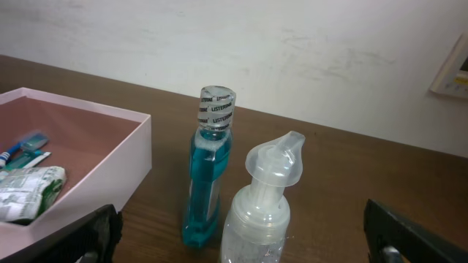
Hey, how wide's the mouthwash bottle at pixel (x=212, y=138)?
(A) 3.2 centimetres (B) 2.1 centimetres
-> A
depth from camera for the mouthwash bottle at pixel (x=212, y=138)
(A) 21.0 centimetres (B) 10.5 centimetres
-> A
